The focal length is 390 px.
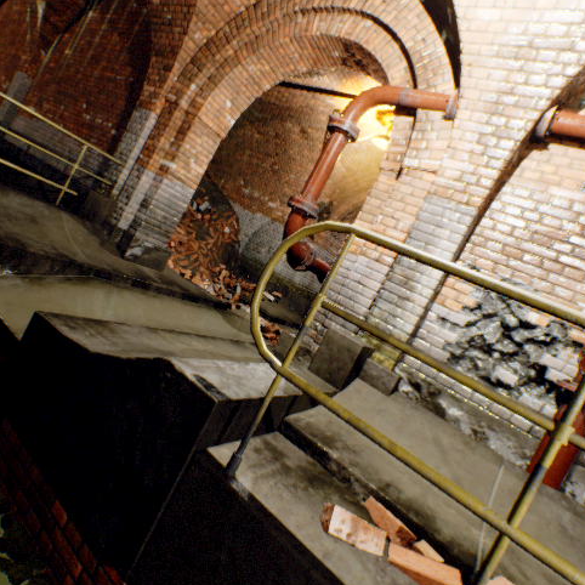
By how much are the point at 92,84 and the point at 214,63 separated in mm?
3231

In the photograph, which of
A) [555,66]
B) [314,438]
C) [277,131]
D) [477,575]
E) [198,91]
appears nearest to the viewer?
[477,575]

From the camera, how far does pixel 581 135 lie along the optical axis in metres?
3.37

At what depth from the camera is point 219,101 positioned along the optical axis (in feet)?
19.3

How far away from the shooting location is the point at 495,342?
351cm

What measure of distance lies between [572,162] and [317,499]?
350cm

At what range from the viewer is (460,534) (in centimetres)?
231

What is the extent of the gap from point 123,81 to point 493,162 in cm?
651

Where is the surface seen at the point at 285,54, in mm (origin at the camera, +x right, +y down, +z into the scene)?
(-115, -3534, 5549)

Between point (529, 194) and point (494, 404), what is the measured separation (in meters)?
1.88

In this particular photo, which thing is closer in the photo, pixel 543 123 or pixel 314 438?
pixel 314 438

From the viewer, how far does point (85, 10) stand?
798cm

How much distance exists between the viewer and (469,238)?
3.75 metres

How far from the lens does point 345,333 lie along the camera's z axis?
365 cm

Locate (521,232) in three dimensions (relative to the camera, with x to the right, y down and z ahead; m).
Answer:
(2.03, -0.54, 3.58)

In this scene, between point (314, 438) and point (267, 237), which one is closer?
point (314, 438)

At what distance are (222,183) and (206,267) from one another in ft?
12.1

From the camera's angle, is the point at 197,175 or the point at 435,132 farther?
the point at 197,175

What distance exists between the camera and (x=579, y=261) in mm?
3357

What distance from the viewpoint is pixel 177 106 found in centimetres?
582

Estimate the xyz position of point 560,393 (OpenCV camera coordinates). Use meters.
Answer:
(2.10, 0.79, 3.26)

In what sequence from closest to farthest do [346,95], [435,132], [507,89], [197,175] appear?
[507,89] → [435,132] → [197,175] → [346,95]

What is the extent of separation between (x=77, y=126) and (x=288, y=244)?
734 centimetres
